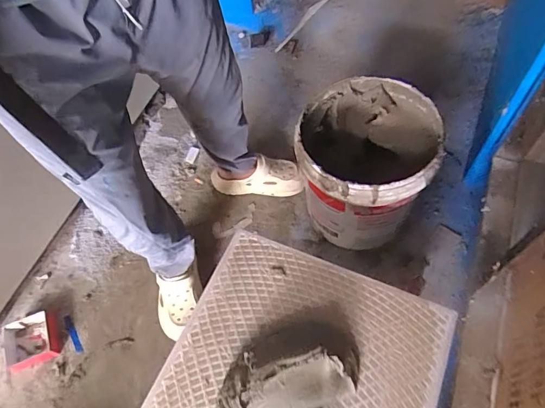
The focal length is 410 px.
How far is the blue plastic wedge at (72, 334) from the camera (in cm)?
112.9
